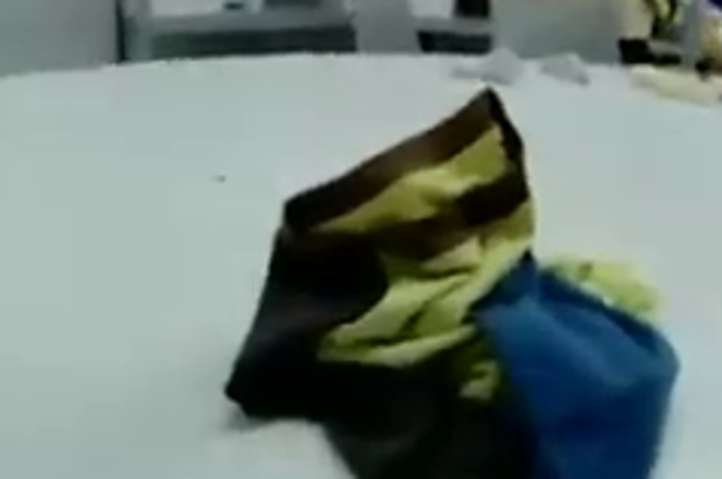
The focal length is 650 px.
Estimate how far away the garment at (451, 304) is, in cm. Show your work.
Actual size ≈ 19.5 cm
Opposite edges: (283, 217), (663, 414)
Size in pixels = sqrt((663 - 283)^2 + (414 - 217)^2) = 428 px
Depth = focal length * actual size / size in pixels = 650 * 19.5 / 428 = 29.6 cm
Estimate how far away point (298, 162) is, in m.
0.60
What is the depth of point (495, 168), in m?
0.31
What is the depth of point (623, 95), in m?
1.17
